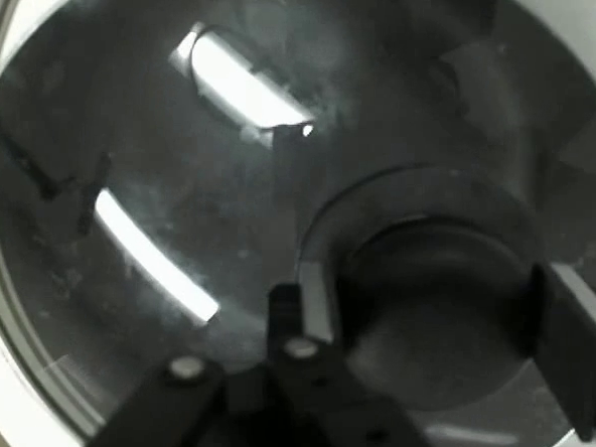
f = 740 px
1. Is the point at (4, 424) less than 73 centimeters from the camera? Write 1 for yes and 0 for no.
1
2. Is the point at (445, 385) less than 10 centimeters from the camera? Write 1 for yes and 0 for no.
0
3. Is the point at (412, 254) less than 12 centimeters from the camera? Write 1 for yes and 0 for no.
0
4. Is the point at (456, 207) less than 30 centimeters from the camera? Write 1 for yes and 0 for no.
1
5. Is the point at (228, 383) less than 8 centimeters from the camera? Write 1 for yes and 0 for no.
0
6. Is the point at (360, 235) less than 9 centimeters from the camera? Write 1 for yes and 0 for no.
0
